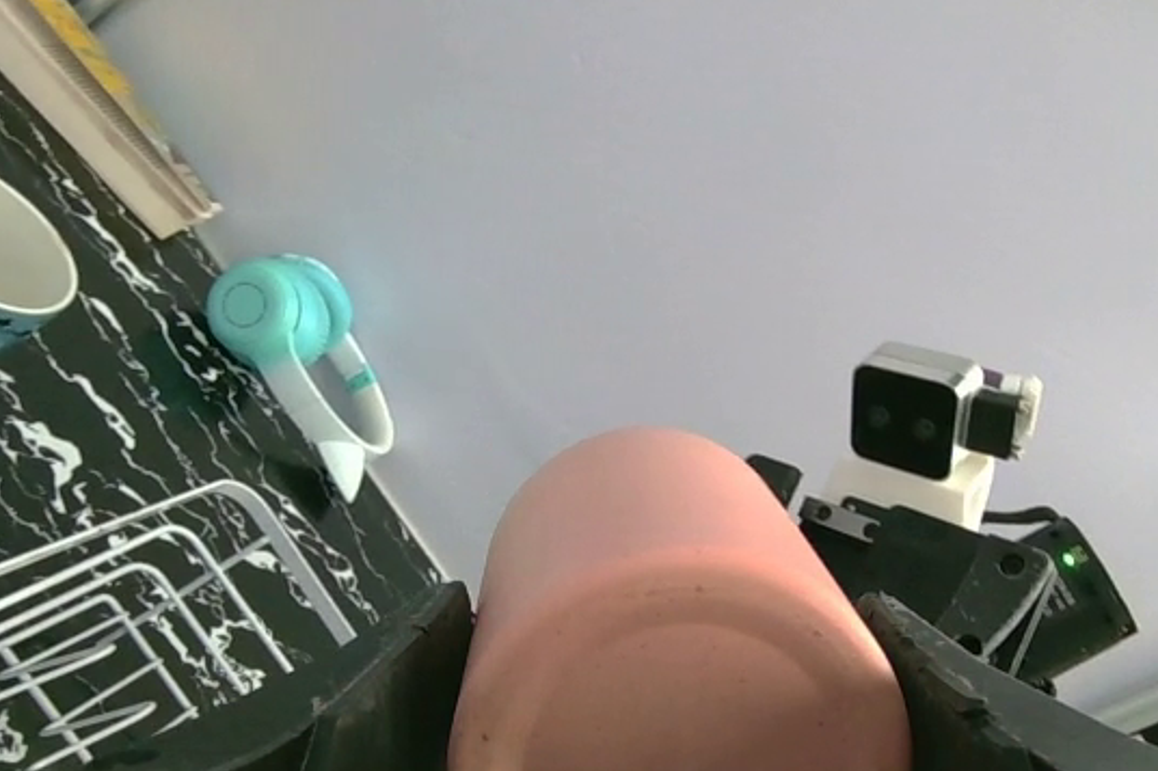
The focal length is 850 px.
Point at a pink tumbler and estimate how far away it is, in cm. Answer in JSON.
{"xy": [681, 748], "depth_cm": 10.4}
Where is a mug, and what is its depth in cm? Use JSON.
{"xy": [33, 275], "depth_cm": 38.2}
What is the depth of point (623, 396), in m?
0.786
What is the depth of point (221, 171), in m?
0.743
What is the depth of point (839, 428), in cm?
78.1
